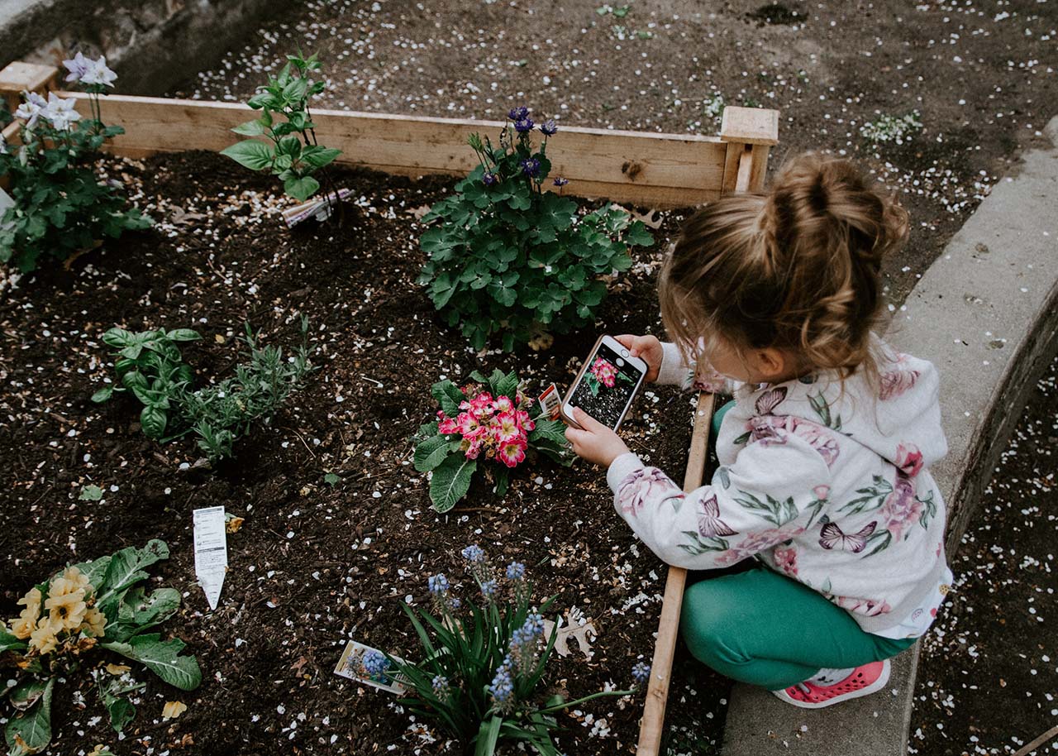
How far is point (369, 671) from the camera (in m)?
1.883
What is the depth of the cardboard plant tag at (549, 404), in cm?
235.9
